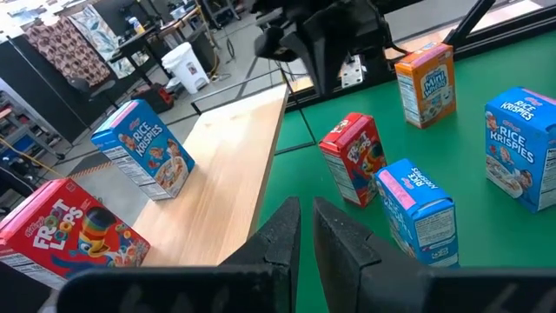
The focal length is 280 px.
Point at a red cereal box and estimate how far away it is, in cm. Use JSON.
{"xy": [64, 237], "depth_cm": 25.4}
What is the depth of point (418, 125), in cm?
49.3
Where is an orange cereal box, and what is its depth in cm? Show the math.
Position in the image: (426, 68)
Edge pixels: (423, 47), (428, 125)
Apparent size = √((428 − 423)² + (125 − 47)²) = 78 px
Real size ≈ 13.0 cm
Depth = focal length × real size ÷ apparent size = 280 × 13.0 ÷ 78 = 46.7 cm
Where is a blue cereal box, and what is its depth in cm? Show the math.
Position in the image: (134, 138)
Edge pixels: (111, 114), (181, 185)
Apparent size = √((181 − 111)² + (185 − 114)²) = 100 px
Real size ≈ 12.6 cm
Depth = focal length × real size ÷ apparent size = 280 × 12.6 ÷ 100 = 35.3 cm
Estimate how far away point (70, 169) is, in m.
3.887
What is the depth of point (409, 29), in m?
2.780
